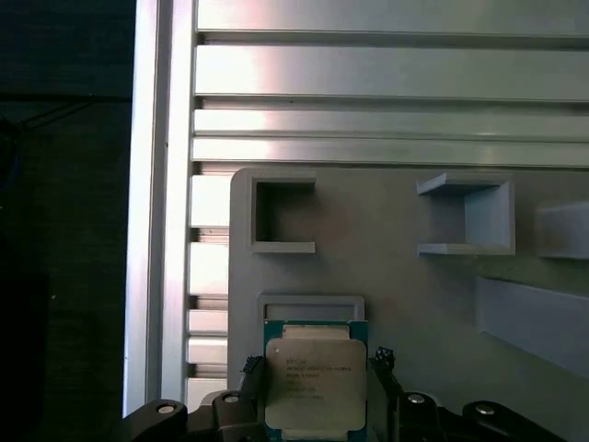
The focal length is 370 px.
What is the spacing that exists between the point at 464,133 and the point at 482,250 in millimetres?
84

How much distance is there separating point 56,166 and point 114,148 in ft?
0.596

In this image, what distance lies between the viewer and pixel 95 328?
1.041 metres

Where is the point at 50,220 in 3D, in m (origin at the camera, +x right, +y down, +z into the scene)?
(-0.714, -0.016, 1.060)

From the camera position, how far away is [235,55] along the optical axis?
0.724ft

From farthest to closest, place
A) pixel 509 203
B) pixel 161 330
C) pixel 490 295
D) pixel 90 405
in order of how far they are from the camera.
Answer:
pixel 90 405 > pixel 161 330 > pixel 490 295 > pixel 509 203

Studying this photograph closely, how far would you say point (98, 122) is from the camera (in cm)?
107.0

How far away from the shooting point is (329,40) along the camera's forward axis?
22.3 cm

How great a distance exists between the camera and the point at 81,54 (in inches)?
42.75

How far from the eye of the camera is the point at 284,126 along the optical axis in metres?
0.219

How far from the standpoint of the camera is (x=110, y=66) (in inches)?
42.51

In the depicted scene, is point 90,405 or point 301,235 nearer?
point 301,235

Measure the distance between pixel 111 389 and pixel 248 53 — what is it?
3.636ft

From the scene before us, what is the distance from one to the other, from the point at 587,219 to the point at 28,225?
1277 mm

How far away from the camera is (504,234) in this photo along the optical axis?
17.0cm

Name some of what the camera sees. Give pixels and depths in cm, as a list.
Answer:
- square silver-topped cpu [317,382]: 15.2 cm

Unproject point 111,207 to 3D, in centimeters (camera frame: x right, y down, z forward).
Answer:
(-53.0, -5.4, 105.9)
